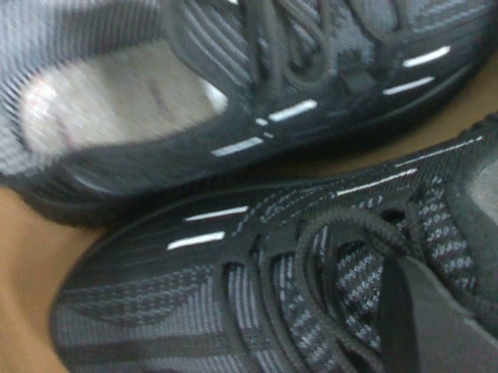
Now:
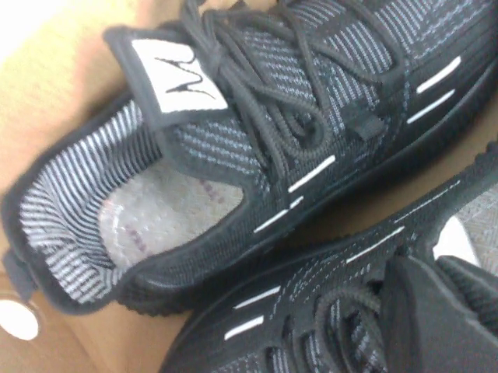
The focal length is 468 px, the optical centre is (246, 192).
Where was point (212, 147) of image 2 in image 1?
[210, 39]
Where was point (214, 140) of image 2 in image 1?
[214, 33]
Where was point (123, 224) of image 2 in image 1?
[51, 112]
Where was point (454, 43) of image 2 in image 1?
[449, 31]
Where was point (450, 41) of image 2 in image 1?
[447, 28]
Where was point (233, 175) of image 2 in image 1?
[222, 78]
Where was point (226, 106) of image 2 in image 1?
[235, 1]
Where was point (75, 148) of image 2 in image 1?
[28, 0]
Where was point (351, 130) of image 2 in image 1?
[341, 79]
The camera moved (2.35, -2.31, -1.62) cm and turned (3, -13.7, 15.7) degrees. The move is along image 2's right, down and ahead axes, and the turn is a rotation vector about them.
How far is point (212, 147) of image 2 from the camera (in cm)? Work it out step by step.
Same point in image 1: (210, 39)
Lens distortion: small
With the camera's turn undone = (210, 39) rotated by (-3, 13.7, -15.7) degrees = (284, 65)
Disparity in y = 65 − 147 = -82 px
Pixels from centre = 65 − 192 = -127 px
Depth = (focal length × move down − pixels from centre × move ahead) ÷ disparity = (468 × (-2.31) − (-127) × (-1.62)) ÷ (-82) = (-1081.08 − 205.74) ÷ (-82) = -1286.82 ÷ (-82) = 15.7 cm
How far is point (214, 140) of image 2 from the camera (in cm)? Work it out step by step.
Same point in image 1: (214, 33)
Lens distortion: small
With the camera's turn undone = (214, 33) rotated by (-3, 13.7, -15.7) degrees = (287, 59)
Disparity in y = 59 − 140 = -81 px
Pixels from centre = 59 − 192 = -133 px
Depth = (focal length × move down − pixels from centre × move ahead) ÷ disparity = (468 × (-2.31) − (-133) × (-1.62)) ÷ (-81) = (-1081.08 − 215.46) ÷ (-81) = -1296.54 ÷ (-81) = 16.0 cm
